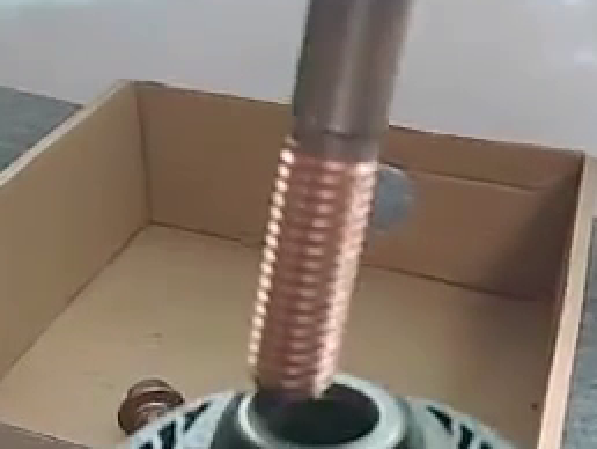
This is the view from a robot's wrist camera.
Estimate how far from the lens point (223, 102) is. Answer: 0.410 m
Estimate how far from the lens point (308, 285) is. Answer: 0.106 m
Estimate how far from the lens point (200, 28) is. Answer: 0.488 m
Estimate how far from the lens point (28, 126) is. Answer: 0.552 m
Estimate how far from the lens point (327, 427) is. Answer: 0.116 m
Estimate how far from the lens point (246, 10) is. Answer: 0.474 m
